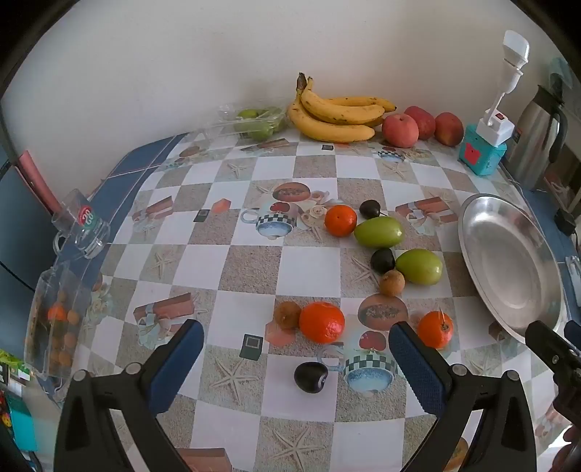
closer one (point x=459, y=153, point x=453, y=203) - point x=453, y=203
dist point x=459, y=153 to point x=453, y=203 - 20.2 centimeters
point x=206, y=84 observed depth - 39.7 centimeters
point x=398, y=273 observed depth - 20.3 centimeters
